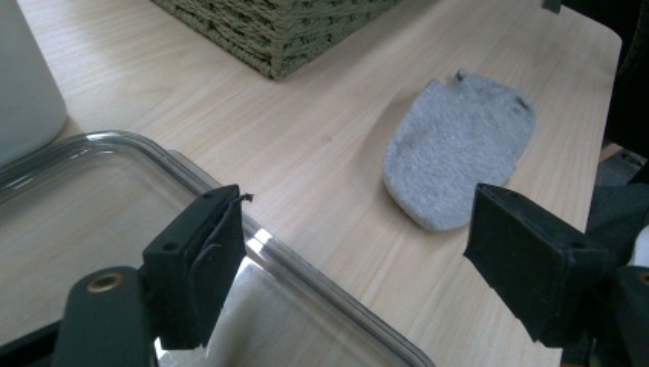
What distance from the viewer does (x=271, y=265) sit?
14.2 centimetres

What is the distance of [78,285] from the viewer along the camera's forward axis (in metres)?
0.061

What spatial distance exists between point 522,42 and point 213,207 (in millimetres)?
346

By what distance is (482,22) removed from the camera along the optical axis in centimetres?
31.9

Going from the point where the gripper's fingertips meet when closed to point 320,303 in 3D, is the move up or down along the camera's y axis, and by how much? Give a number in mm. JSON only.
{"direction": "down", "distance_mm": 42}

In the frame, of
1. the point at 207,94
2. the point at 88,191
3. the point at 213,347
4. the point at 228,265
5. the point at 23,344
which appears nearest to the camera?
the point at 23,344

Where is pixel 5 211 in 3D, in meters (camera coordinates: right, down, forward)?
(-0.127, 0.011, 0.131)

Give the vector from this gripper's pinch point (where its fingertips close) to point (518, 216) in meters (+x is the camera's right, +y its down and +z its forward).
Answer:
(0.037, 0.000, -0.034)

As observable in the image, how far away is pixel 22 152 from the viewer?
140 millimetres

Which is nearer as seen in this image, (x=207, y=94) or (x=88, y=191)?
(x=88, y=191)

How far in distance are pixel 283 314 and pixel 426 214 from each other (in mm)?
84

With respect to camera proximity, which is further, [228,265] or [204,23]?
[204,23]

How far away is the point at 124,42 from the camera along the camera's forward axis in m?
0.202

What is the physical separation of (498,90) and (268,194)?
0.195 meters

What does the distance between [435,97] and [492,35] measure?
15.1cm

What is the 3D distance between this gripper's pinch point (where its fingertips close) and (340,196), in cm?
5.7

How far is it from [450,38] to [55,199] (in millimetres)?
300

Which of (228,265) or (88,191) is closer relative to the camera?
(228,265)

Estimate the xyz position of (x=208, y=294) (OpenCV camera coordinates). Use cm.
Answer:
(-2.6, 2.5, 7.5)

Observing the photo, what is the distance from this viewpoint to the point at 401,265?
156 mm

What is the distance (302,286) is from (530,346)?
105 mm

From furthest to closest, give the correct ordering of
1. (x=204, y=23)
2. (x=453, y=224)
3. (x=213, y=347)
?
(x=204, y=23)
(x=453, y=224)
(x=213, y=347)

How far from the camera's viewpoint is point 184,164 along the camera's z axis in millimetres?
162

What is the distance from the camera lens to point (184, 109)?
0.182 meters

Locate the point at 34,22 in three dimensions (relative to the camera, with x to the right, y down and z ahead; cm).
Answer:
(-17.2, -9.6, 19.6)

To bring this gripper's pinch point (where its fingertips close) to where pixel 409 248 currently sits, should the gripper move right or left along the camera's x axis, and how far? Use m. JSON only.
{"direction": "right", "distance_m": 0.032}

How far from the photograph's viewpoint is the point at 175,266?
6.4 cm
